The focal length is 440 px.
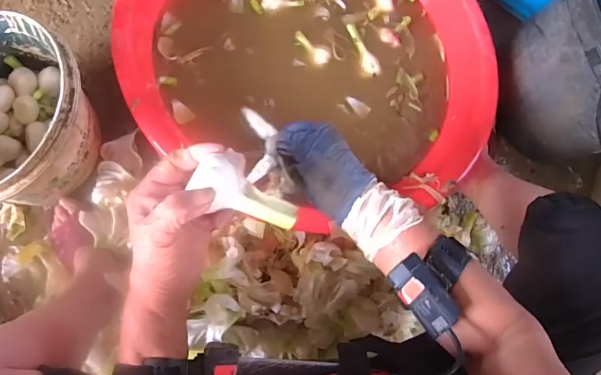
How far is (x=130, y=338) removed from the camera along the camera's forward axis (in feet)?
0.993

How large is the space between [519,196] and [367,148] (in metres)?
0.246

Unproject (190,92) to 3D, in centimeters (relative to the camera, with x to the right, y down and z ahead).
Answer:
(-15.8, -14.3, 63.1)

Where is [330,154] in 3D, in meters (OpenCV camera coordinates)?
(0.028, -0.030, 0.395)

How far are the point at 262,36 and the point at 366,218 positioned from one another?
0.396 m

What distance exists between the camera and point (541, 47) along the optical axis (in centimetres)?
60.8

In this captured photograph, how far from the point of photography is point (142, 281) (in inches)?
12.03

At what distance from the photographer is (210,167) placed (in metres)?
0.311

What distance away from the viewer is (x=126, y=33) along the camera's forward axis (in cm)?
53.4

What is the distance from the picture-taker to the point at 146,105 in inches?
21.37

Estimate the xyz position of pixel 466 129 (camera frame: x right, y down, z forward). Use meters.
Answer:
(0.261, -0.091, 0.644)

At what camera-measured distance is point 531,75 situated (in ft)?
2.111

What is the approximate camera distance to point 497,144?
2.568 feet

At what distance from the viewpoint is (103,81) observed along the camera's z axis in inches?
26.80
